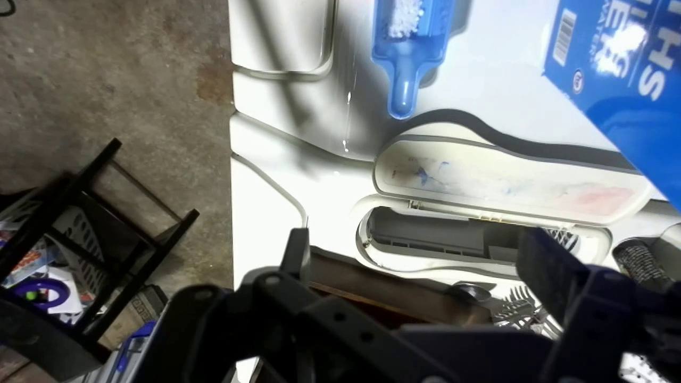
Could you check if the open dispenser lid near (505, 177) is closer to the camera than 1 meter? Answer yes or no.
yes
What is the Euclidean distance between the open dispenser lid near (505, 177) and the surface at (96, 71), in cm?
Somewhere around 141.5 centimeters.
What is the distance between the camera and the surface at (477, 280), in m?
It's about 0.547 meters away.
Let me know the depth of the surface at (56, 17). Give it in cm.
The depth is 122.2 centimeters.
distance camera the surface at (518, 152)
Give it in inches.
Approximately 16.6 inches.
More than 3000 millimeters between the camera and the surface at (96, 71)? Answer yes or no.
no
